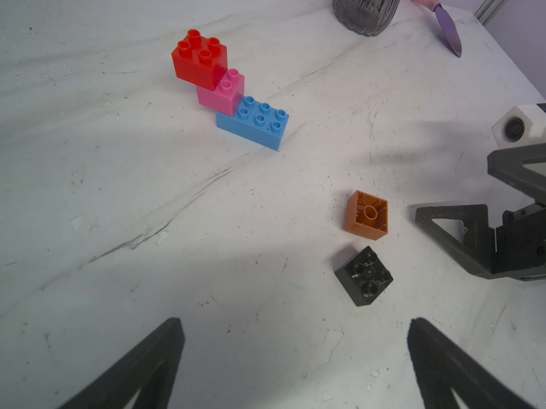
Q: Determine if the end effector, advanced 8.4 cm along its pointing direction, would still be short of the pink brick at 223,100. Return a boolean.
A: True
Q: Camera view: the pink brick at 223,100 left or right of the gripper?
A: Left
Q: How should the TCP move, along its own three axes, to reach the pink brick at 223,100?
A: Left 6.4 cm; up 7.2 cm; forward 14.9 cm
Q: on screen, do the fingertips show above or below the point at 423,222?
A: Below
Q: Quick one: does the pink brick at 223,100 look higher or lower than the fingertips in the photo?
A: Higher
